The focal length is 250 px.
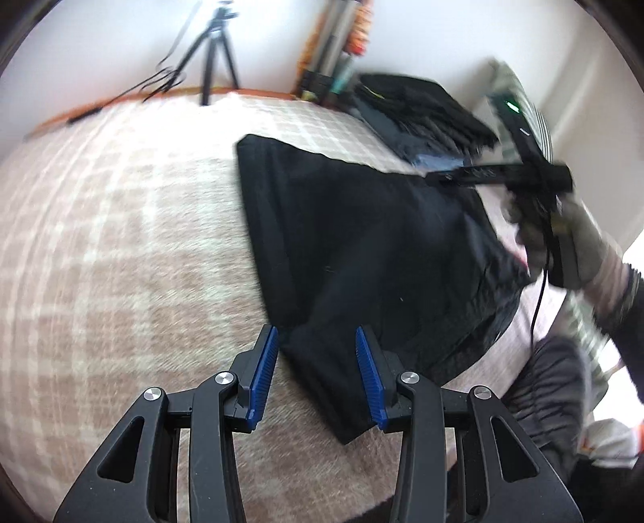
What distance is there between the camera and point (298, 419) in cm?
11.3

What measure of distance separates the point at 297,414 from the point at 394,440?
64 mm

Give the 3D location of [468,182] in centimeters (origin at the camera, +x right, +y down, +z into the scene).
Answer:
(15.0, -8.5, 20.4)

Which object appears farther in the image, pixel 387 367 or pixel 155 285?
pixel 155 285

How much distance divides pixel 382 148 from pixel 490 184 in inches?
9.38

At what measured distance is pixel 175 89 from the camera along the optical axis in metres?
0.333

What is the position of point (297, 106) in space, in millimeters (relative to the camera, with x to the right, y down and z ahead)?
(-39, -298, 389)

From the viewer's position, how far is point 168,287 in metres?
0.131

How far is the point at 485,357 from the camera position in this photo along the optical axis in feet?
0.604

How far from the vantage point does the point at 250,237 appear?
0.171 m

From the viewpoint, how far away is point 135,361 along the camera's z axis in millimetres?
100

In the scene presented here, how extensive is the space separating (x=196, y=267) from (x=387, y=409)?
0.134 m

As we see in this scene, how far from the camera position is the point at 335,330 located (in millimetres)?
141

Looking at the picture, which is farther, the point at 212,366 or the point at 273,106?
the point at 273,106

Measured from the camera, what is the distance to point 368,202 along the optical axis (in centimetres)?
19.8

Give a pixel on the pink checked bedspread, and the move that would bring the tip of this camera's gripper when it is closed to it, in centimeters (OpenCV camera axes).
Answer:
(121,262), offset (-13.1, -3.8, -0.3)

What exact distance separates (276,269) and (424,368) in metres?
0.116

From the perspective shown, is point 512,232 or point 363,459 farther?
point 512,232

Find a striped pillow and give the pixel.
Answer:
(531, 113)
